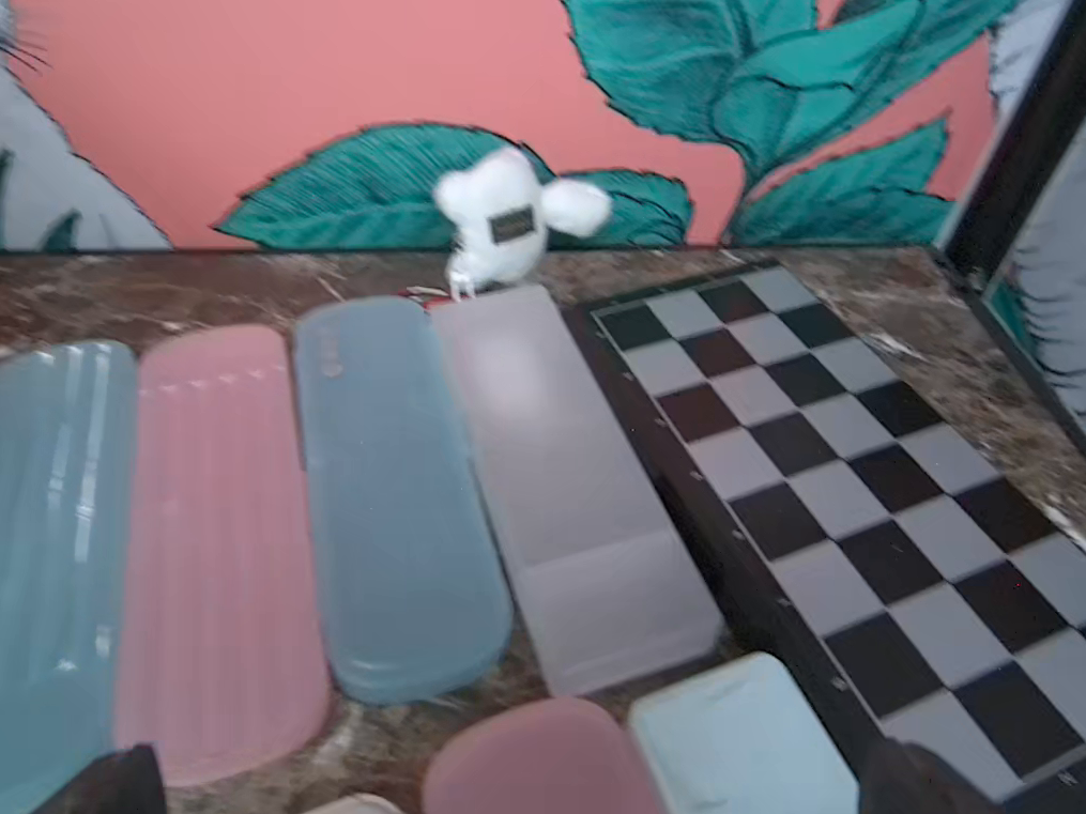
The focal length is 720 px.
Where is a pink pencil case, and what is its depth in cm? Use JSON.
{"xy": [220, 660], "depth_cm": 26.8}
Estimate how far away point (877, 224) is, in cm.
53.8
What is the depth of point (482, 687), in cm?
28.1
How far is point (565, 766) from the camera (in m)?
0.247
